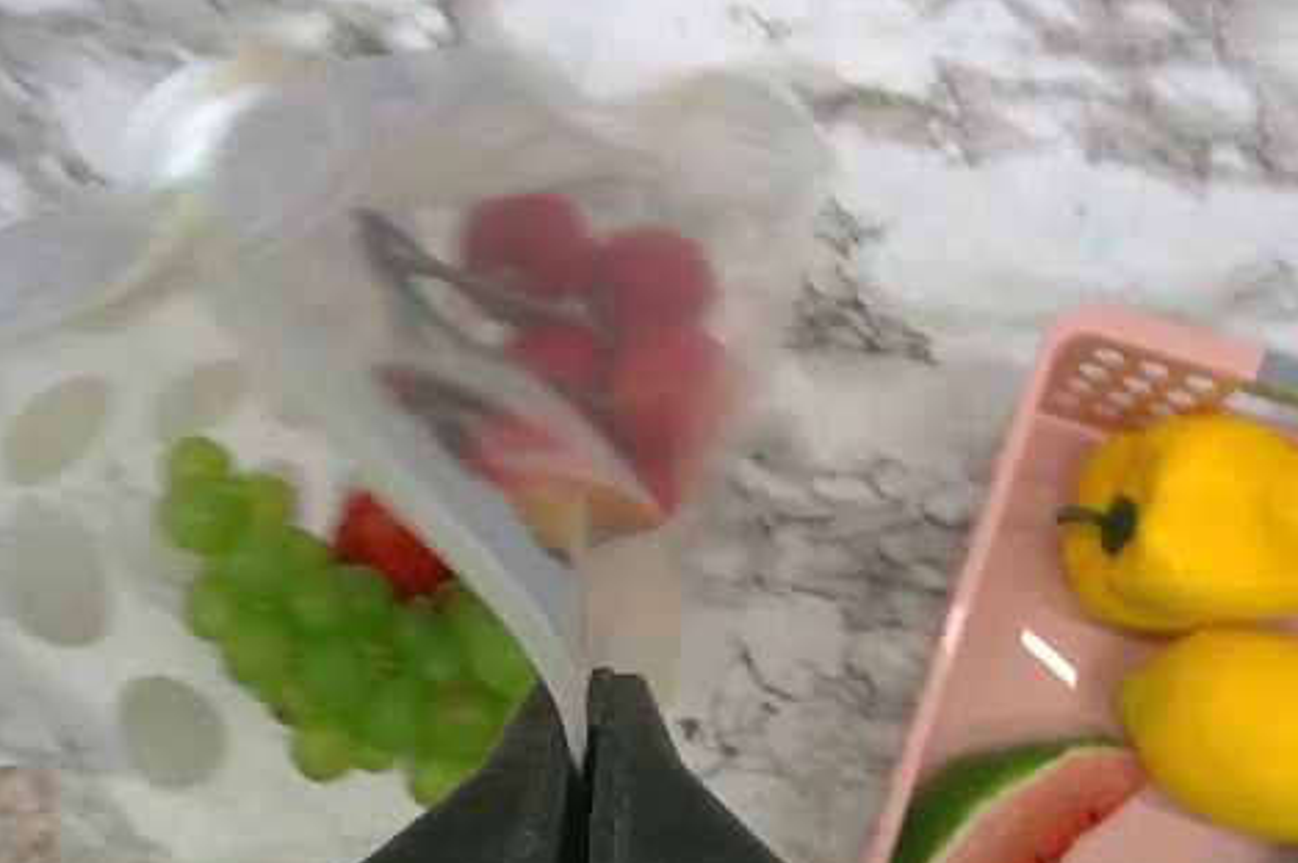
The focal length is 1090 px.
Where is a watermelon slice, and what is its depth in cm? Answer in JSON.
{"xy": [1003, 811], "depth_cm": 37.1}
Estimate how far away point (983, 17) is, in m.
0.431
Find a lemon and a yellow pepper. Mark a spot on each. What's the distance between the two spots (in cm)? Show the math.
Lemon: pixel (1266, 734), depth ≈ 34.1 cm
Yellow pepper: pixel (1205, 521), depth ≈ 34.0 cm
Gap across the image ≈ 7.1 cm
Depth gap = 34.1 - 34.0 = 0.1 cm
Total distance = √(gap across the image² + depth gap²) = √(7.1² + 0.1²) = 7.1 cm
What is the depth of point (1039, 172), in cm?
42.4
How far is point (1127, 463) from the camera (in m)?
0.369
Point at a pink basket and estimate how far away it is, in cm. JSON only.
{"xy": [1028, 670], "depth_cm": 40.5}
